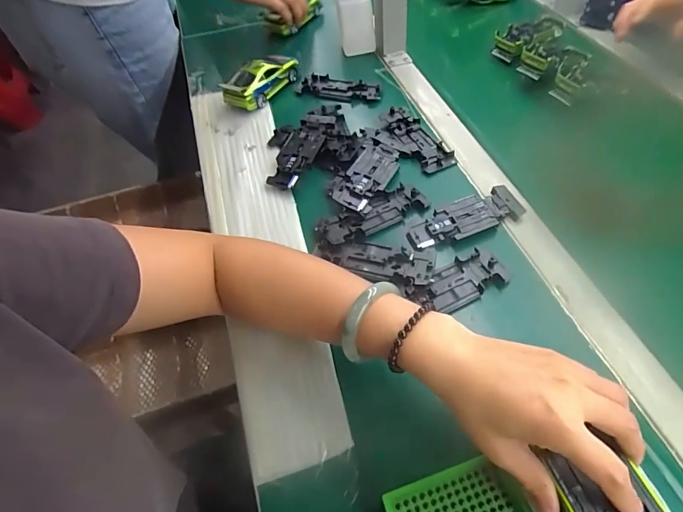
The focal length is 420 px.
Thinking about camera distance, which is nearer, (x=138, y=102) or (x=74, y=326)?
(x=74, y=326)

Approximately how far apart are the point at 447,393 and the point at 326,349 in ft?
0.473

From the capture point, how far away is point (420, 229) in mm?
436

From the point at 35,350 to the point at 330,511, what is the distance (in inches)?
8.36

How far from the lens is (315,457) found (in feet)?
1.068

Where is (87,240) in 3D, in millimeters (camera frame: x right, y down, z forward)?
(-158, -10, 280)

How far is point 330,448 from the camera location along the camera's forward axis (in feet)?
1.076

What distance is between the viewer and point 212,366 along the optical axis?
2.118 feet

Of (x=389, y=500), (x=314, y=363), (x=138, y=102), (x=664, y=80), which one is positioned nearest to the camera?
(x=389, y=500)

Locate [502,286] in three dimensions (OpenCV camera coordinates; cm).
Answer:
(15.9, 3.0, 39.4)

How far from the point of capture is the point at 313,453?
32.8 centimetres

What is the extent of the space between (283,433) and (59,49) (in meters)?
0.710

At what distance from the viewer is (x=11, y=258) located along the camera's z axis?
0.777ft

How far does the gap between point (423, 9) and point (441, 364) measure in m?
0.872

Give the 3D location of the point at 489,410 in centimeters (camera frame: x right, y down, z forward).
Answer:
(9.0, 9.3, 24.4)

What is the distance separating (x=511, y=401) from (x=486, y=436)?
1.16 inches

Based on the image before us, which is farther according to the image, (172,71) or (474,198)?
(172,71)

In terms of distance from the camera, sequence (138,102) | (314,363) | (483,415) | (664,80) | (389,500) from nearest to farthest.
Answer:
(483,415) < (389,500) < (314,363) < (664,80) < (138,102)

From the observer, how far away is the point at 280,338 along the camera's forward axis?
39.2 cm

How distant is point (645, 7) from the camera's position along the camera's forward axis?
496mm

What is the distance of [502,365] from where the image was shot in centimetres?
25.2

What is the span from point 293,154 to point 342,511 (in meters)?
0.378

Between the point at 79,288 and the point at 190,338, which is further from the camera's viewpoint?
the point at 190,338
